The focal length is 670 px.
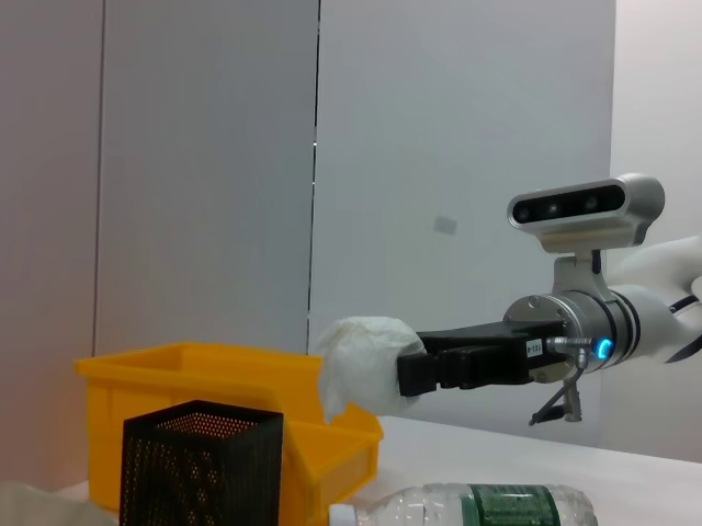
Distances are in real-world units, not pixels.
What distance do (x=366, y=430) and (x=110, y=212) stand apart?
30.9 cm

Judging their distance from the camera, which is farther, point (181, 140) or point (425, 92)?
point (425, 92)

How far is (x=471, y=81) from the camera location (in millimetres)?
890

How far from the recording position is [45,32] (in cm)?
55.7

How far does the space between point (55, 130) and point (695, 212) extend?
1.625m

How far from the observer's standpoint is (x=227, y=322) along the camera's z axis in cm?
79.4

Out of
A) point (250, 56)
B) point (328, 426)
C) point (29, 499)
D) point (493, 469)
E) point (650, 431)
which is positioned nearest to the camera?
point (29, 499)

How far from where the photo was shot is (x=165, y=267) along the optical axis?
69.3 centimetres

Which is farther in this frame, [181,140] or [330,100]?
[330,100]

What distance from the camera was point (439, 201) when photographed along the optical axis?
904mm

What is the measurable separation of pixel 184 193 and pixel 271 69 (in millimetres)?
239

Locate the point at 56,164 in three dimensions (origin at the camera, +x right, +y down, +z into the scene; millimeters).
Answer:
(-242, -86, 571)

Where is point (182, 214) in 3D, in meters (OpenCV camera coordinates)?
(-0.172, -0.056, 0.716)

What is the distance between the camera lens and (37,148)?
1.815ft

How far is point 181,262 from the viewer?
71.6 cm

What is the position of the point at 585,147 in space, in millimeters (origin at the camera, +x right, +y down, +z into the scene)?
(301, -148, 838)

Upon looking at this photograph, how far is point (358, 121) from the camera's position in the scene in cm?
94.7

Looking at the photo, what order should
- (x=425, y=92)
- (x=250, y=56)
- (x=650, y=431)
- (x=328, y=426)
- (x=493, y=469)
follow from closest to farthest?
(x=328, y=426) → (x=493, y=469) → (x=250, y=56) → (x=425, y=92) → (x=650, y=431)

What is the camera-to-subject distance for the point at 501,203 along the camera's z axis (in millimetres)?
875

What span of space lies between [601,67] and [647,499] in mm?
509

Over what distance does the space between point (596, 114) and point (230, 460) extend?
662mm

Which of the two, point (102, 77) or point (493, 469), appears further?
point (493, 469)

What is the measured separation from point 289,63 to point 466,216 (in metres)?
0.315
